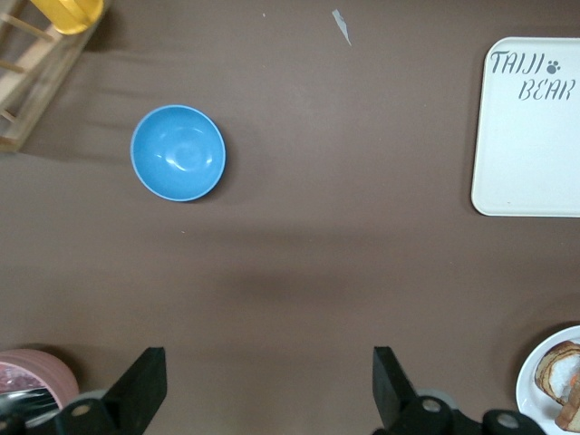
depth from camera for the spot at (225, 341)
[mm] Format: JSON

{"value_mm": 603}

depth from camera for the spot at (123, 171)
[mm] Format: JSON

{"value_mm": 555}

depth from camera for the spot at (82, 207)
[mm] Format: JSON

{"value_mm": 564}

